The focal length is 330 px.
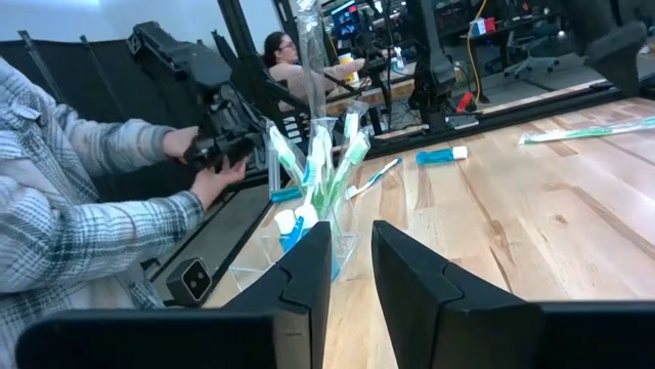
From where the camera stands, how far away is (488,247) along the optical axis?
37.4cm

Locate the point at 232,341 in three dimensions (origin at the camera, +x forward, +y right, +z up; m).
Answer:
(0.034, -0.010, -0.016)

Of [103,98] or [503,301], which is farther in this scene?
[103,98]

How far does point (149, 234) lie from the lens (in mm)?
405

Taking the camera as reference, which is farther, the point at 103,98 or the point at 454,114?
the point at 103,98

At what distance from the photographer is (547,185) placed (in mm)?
451

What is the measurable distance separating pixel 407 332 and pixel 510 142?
641mm

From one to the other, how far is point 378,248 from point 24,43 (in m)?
2.927

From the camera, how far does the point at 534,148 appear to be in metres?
0.565

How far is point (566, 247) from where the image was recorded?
0.335m

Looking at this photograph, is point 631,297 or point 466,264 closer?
point 631,297

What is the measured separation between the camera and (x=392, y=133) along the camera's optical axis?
83.7cm

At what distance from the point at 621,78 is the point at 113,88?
3.090 metres

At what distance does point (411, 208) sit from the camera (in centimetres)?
50.9

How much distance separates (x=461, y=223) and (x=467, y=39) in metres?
4.299

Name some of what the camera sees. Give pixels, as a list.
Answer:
- plaid sleeve (72,220)

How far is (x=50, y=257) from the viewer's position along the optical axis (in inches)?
12.88

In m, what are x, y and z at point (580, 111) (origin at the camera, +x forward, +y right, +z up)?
(0.654, 0.501, 0.145)
